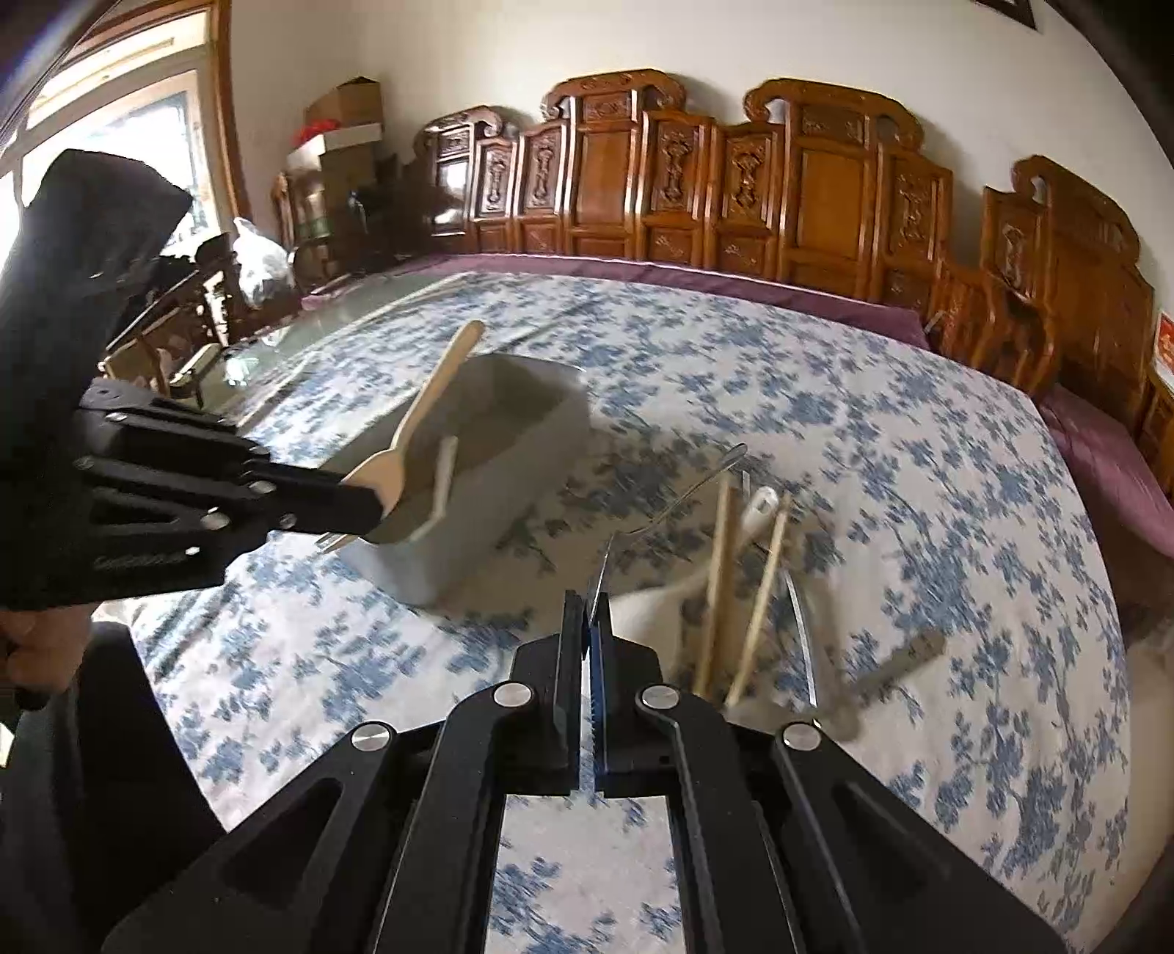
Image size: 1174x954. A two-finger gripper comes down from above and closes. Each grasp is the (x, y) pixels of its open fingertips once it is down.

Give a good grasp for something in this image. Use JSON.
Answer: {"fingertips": [[743, 579], [789, 593]]}

